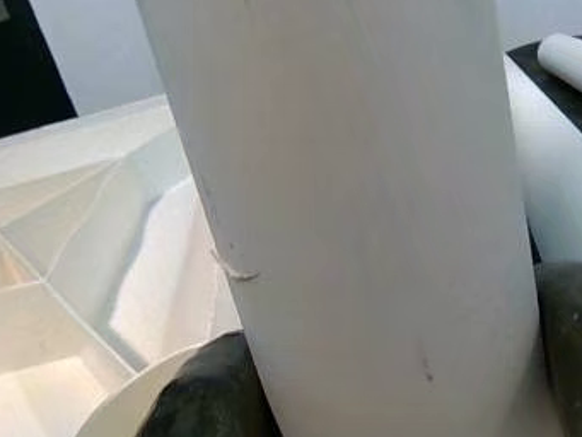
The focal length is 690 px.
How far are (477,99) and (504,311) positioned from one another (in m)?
0.022

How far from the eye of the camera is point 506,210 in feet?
0.227

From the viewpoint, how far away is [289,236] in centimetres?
6.7

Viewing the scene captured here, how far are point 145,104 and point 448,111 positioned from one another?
52.0 cm

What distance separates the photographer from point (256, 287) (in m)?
0.072

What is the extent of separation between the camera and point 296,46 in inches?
2.41

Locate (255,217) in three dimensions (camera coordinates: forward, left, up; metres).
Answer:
(0.068, 0.003, 0.000)

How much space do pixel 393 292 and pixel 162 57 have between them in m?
0.032

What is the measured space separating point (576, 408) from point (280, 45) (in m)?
0.050

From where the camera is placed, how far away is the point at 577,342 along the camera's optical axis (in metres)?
0.074

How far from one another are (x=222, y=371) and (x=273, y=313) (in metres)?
0.013

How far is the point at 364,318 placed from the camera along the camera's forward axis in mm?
68

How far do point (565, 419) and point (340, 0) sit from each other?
0.172 ft

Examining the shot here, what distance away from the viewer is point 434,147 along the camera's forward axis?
2.53 inches

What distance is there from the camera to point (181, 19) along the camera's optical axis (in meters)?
0.065

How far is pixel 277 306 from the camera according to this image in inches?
2.79

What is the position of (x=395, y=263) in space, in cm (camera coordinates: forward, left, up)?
(6.6, -1.0, -0.4)

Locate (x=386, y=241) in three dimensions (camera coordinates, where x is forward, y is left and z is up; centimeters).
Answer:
(6.6, -0.9, -0.2)
